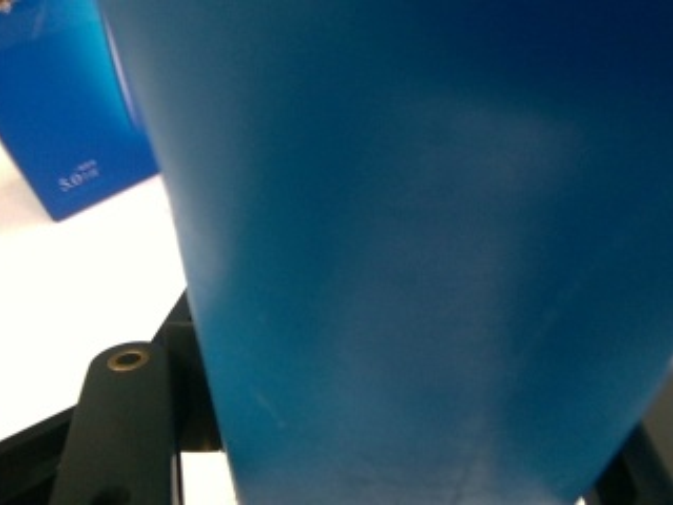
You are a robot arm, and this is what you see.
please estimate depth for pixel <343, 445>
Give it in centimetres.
6.6
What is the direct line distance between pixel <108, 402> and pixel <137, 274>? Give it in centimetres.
29.7
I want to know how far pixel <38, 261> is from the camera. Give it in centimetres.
35.1
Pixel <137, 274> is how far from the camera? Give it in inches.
13.4
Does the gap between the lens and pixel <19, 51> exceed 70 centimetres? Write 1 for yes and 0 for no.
0
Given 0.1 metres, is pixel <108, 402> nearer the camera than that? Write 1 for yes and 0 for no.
1
